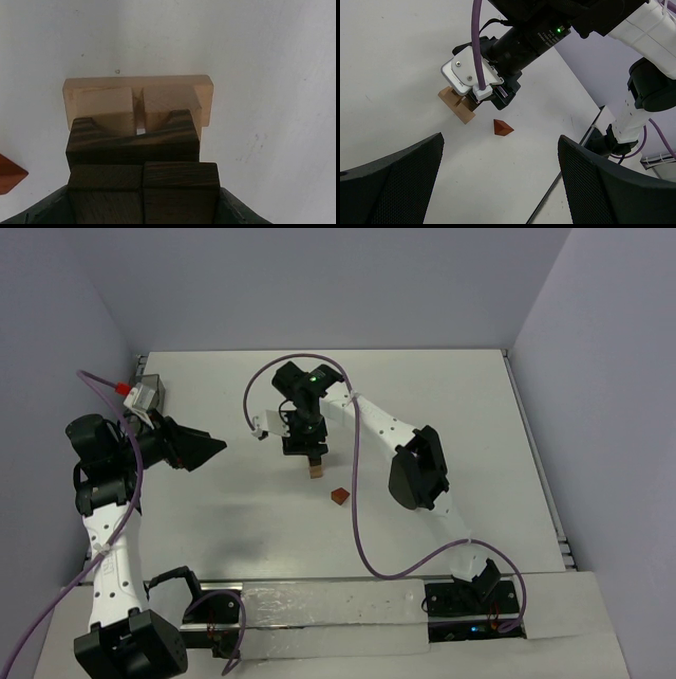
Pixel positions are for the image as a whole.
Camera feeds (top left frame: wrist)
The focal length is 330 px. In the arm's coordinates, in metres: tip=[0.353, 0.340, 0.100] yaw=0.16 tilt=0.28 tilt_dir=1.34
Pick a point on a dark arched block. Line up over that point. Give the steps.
Dark arched block: at (131, 140)
Spot straight below the gripper: (144, 191)
Gap right in the picture ≈ -0.004 m
Gap up in the picture ≈ 0.019 m
Picture right, in the arm's axes = (cos(yaw), sin(yaw)) = (cos(0.16), sin(0.16)) = (0.987, 0.159)
Picture up, in the arm's axes = (-sin(yaw), cos(yaw)) = (-0.159, 0.987)
Move = gap right · picture right + gap up · picture up = -0.004 · (0.987, 0.159) + 0.019 · (-0.159, 0.987) = (-0.007, 0.018) m
Target = tip + move = (0.353, 0.340) + (-0.007, 0.018) = (0.346, 0.358) m
Length of the move = √((-0.007)² + 0.018²) = 0.019 m
Lined up before moving (within 0.02 m)? 0.019 < 0.02, so yes
